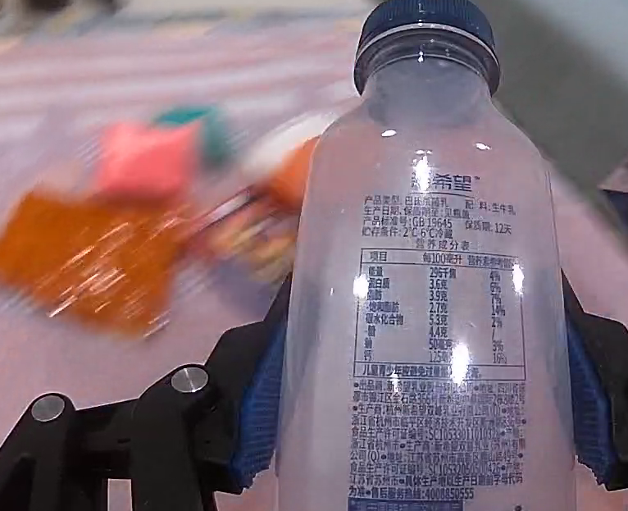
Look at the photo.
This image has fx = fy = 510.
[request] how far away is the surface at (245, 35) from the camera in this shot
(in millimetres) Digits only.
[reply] 445
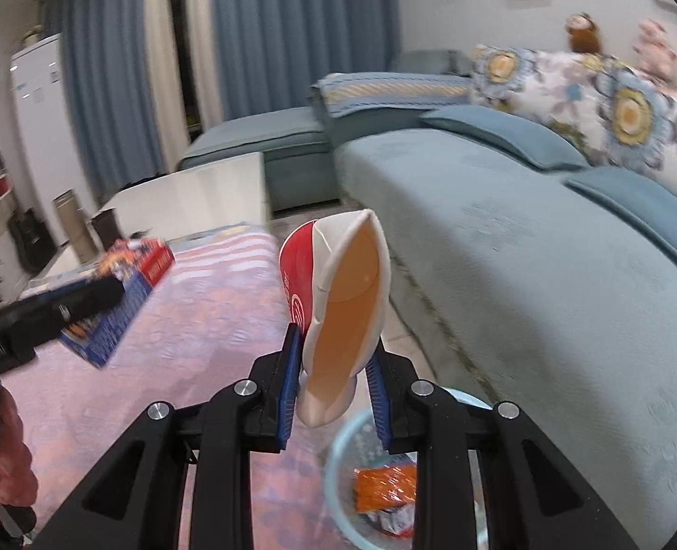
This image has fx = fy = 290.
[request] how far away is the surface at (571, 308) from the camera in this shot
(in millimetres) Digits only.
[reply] 286
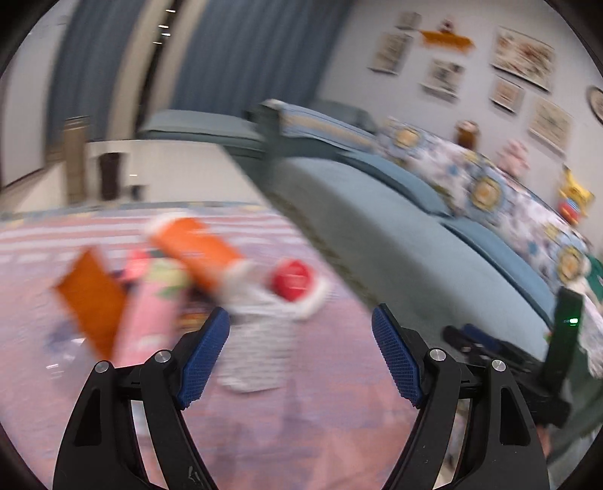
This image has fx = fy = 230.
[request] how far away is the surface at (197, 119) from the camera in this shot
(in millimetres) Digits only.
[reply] 1267
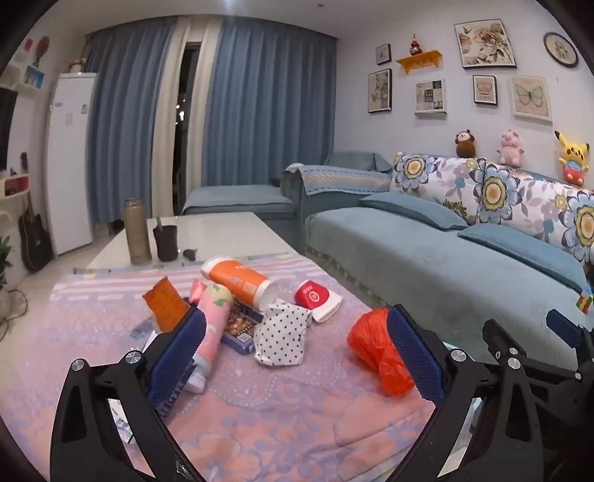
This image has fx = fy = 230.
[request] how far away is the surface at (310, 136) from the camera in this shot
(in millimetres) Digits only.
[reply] 2465
